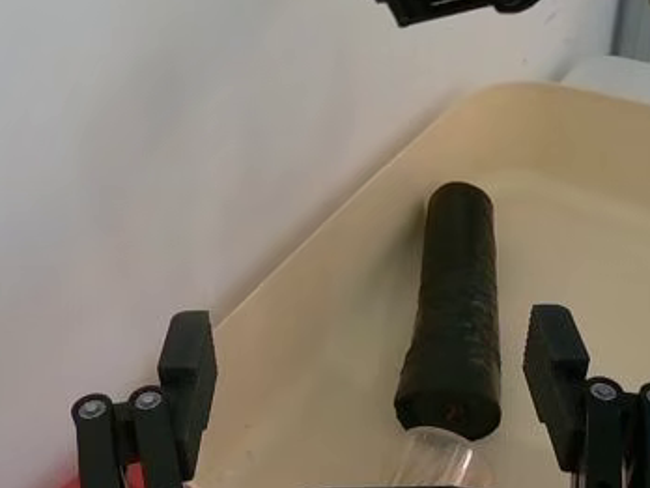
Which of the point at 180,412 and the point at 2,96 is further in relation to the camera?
the point at 2,96

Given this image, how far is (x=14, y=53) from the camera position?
0.25m

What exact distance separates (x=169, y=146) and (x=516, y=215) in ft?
0.94

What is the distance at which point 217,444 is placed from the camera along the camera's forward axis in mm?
375

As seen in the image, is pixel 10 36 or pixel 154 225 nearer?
pixel 10 36

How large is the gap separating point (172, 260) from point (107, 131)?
7.7 centimetres

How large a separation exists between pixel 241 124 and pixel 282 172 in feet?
0.16

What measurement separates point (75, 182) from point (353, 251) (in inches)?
7.80

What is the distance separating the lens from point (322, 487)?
38.2cm

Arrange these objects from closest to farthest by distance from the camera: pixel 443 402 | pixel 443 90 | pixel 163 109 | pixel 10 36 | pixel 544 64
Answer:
pixel 10 36 < pixel 163 109 < pixel 443 402 < pixel 443 90 < pixel 544 64

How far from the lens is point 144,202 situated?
0.32 meters

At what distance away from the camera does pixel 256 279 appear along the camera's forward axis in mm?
412

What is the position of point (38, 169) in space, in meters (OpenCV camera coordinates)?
(-0.104, -0.027, 0.270)

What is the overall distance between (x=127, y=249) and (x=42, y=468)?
0.10 meters

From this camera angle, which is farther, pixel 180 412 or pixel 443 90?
pixel 443 90

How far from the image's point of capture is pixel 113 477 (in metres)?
0.14

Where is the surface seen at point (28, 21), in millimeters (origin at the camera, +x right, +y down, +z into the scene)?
(-100, -75, 252)

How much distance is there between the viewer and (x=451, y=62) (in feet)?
1.74

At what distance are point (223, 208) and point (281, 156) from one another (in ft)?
0.17

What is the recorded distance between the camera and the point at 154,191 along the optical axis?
326 mm

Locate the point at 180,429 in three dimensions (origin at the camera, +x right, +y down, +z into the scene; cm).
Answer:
(-3.0, 3.8, 15.1)

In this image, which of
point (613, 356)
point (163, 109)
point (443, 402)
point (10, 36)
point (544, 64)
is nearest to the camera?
point (10, 36)

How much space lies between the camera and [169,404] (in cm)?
15.6
